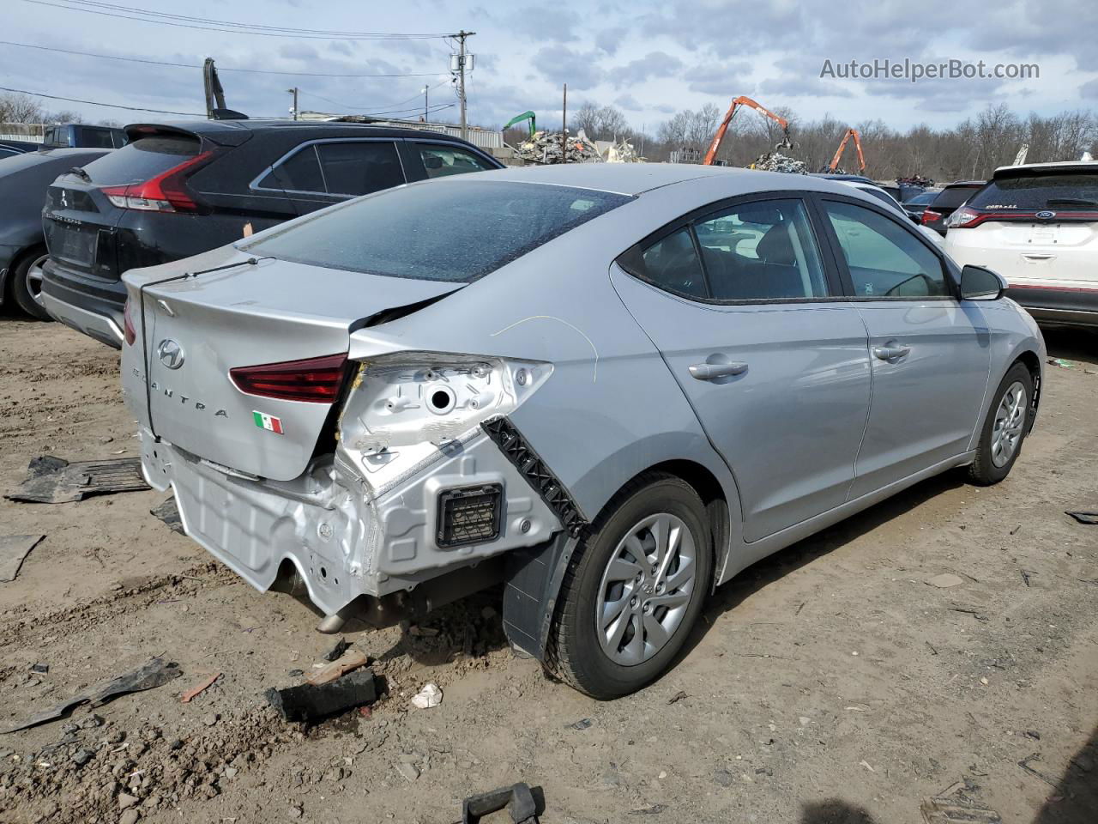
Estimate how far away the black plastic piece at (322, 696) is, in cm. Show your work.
Edge pixels: (268, 704), (378, 681)
Physical span ≈ 35.6 cm
Apparent span = √((378 − 268)² + (704 − 681)²) = 112 px
Focal length ≈ 880 px
Depth = focal length × physical span ÷ apparent span = 880 × 35.6 ÷ 112 = 279.7 cm
